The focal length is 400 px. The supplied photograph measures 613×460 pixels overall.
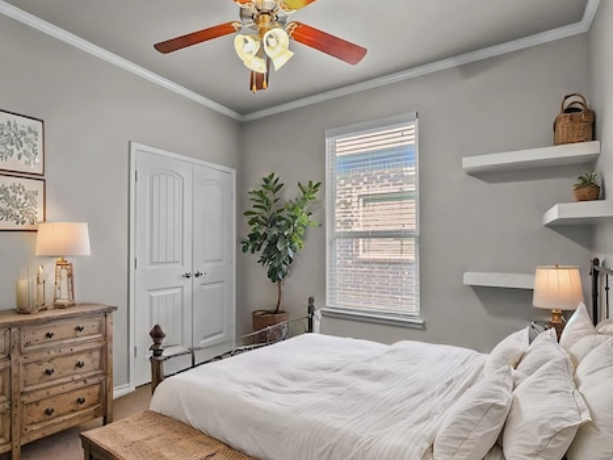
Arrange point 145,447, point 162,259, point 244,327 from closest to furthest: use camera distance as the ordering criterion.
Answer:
point 145,447
point 162,259
point 244,327

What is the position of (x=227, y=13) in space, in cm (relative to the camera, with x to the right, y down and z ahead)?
(-56, -150, 281)

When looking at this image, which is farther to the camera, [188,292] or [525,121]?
[188,292]

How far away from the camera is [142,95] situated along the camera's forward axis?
12.1 ft

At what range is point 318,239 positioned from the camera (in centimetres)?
429

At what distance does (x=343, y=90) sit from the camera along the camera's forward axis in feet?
13.7

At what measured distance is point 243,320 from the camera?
4.81m

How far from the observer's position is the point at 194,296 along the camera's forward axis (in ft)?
13.8

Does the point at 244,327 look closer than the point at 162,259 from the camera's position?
No

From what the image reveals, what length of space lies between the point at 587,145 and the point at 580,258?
838 millimetres

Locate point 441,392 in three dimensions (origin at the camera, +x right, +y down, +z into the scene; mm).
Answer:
(622, 757, 1905)

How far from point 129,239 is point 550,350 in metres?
3.20

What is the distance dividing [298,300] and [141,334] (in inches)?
65.1

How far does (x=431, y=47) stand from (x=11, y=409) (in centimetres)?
392

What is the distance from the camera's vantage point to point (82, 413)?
2.61m

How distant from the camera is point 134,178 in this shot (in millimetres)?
3584

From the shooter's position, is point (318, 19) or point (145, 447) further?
point (318, 19)

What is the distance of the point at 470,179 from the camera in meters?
3.52

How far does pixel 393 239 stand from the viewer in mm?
3902

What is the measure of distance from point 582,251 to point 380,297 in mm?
1615

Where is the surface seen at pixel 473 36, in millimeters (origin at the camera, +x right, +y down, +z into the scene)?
(1265, -1481, 3242)

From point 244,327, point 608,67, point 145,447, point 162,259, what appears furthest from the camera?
point 244,327

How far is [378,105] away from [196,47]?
1.78 metres
